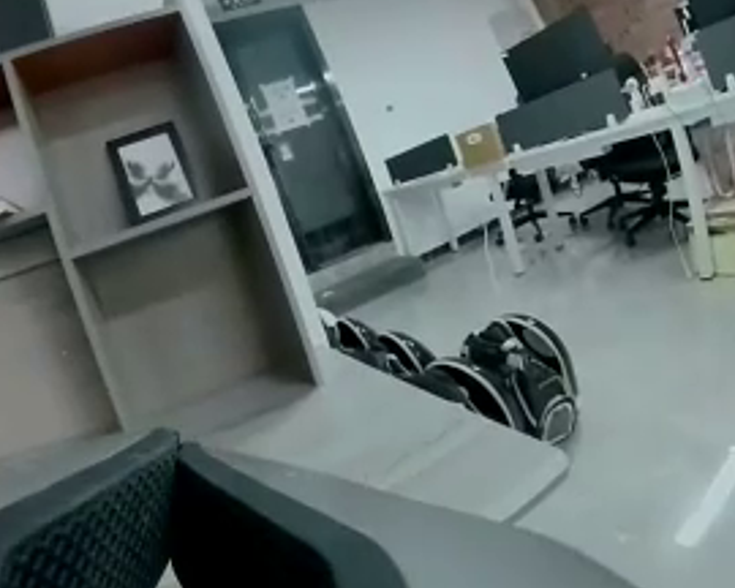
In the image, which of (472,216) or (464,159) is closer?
(464,159)

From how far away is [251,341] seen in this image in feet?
2.11

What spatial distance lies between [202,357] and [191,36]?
0.48 metres

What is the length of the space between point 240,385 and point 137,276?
232 mm

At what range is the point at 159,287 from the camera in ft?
1.85

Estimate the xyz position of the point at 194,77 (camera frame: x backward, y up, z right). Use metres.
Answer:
(-0.487, 0.303, -0.222)

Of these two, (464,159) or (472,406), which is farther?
(464,159)

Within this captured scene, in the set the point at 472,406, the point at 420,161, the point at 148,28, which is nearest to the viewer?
the point at 148,28

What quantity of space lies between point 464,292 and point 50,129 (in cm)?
273.5

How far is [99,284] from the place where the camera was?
0.52m

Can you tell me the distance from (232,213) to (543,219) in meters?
3.38

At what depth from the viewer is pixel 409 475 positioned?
36.1cm

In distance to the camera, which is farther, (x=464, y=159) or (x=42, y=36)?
(x=464, y=159)

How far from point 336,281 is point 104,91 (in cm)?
294.2

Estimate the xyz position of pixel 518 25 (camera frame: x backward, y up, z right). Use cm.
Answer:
(-434.0, 284.8, 193.3)

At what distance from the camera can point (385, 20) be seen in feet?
11.78

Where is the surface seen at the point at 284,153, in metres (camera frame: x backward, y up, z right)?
(-3.263, 1.153, -0.633)

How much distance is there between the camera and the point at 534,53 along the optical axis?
2171mm

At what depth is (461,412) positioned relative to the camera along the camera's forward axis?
431 mm

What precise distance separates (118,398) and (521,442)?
42.1 centimetres

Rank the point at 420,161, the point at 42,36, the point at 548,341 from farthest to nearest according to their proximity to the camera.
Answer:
the point at 420,161
the point at 548,341
the point at 42,36

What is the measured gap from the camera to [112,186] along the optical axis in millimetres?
506

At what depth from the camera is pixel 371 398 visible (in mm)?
503
